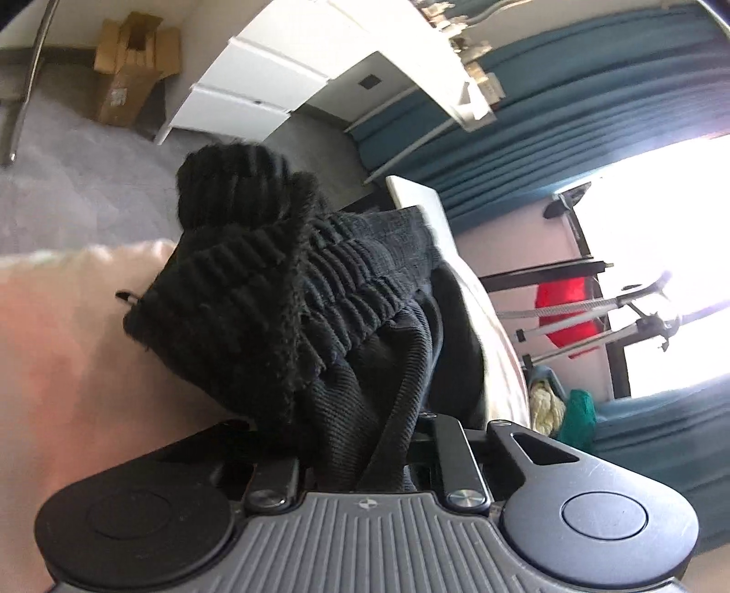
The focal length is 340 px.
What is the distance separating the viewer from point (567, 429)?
52.76 inches

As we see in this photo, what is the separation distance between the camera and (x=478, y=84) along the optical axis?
1198 mm

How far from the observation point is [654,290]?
87.7 cm

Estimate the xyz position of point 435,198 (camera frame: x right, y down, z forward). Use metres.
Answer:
(0.243, -0.471, 1.251)

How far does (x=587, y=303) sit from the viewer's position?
1.004 meters

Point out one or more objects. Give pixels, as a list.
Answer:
- cardboard box (132, 69)
- black garment (365, 319)
- bed sheet (69, 365)
- thick ribbed band (237, 283)

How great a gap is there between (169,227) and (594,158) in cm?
174.8

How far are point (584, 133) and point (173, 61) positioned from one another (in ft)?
5.606

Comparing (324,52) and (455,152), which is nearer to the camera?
(324,52)

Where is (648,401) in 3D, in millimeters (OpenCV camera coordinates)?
(1362, 401, 1242)

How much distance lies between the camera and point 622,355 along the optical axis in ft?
4.770

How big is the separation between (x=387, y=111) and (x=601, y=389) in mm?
1875

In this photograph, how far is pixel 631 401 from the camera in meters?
1.305

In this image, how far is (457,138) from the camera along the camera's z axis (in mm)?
1538

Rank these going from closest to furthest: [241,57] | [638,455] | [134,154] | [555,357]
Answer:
[241,57] → [134,154] → [555,357] → [638,455]

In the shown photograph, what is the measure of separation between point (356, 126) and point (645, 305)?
65.84 inches

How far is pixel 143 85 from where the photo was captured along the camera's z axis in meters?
0.610
